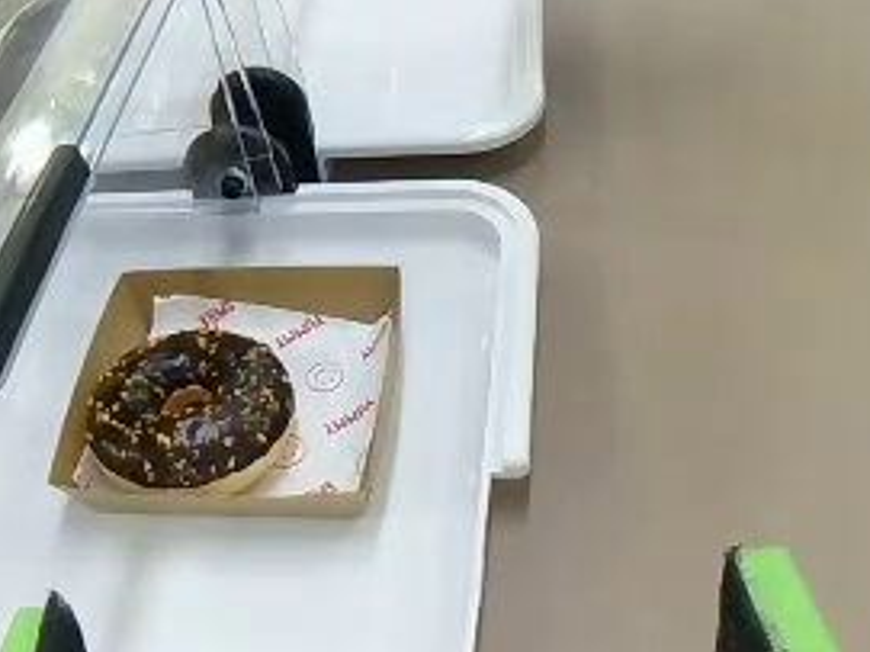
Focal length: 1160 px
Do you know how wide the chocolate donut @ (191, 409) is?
It measures about 9.2cm.
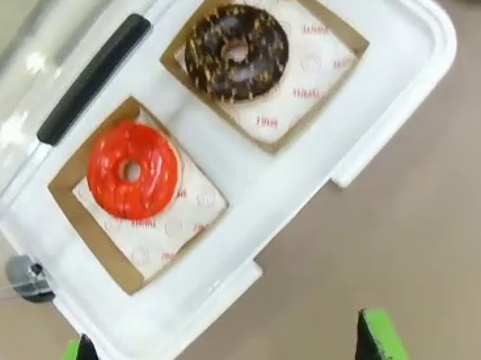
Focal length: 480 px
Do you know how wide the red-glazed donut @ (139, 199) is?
It measures about 8.7cm.
